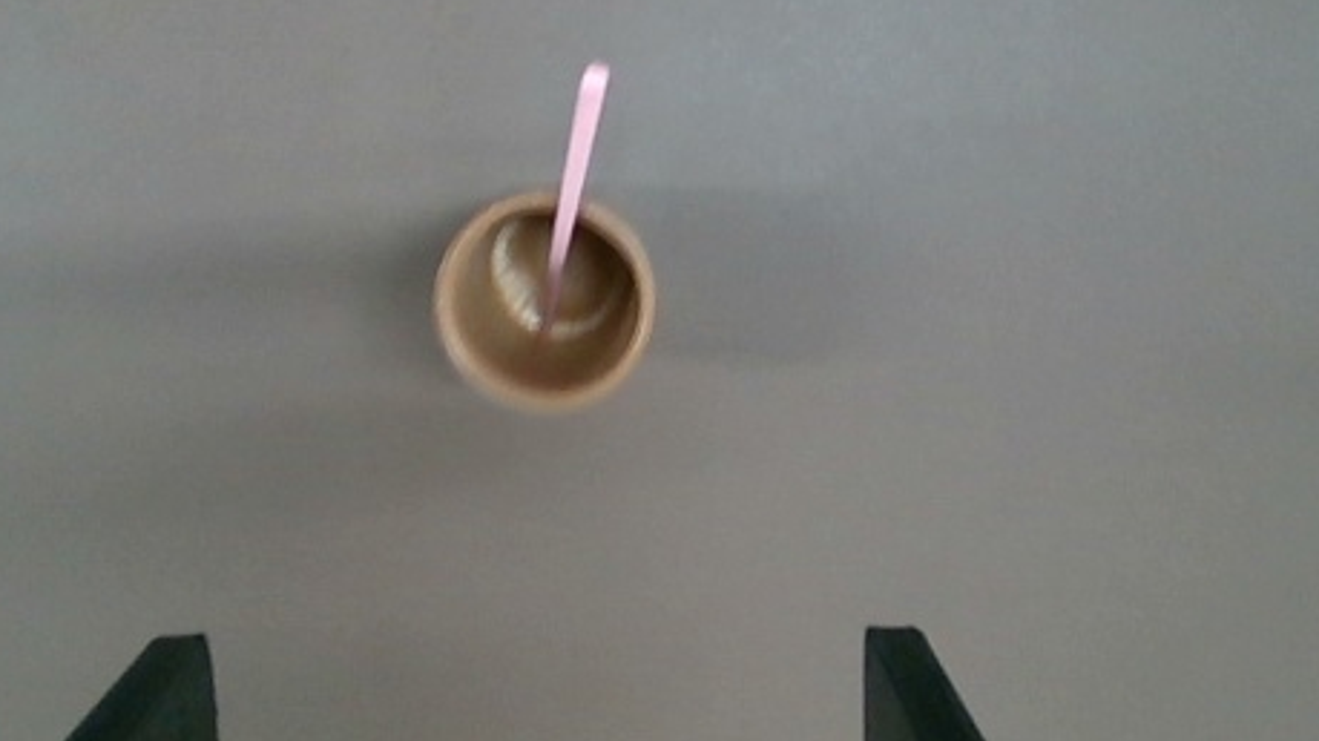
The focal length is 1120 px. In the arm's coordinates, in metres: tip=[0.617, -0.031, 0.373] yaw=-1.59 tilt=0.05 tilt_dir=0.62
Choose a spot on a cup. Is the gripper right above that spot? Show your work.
Cup: at (564, 363)
Going straight down, the gripper lands at: (604, 334)
Gap right in the image ~ -0.018 m
Gap up in the image ~ -0.012 m
Image right, in the arm's axes = (cos(yaw), sin(yaw)) = (cos(-1.59), sin(-1.59)) = (-0.019, -1.000)
Image up, in the arm's axes = (-sin(yaw), cos(yaw)) = (1.000, -0.019)
Move = gap right * image right + gap up * image up = -0.018 * (-0.019, -1.000) + (-0.012) * (1.000, -0.019) = (-0.012, 0.018) m
Target = tip + move = (0.617, -0.031) + (-0.012, 0.018) = (0.605, -0.013) m
Distance to move = sqrt((-0.012)**2 + 0.018**2) = 0.022 m
Lined up (within 0.02 m)? 0.022 >= 0.02, so no
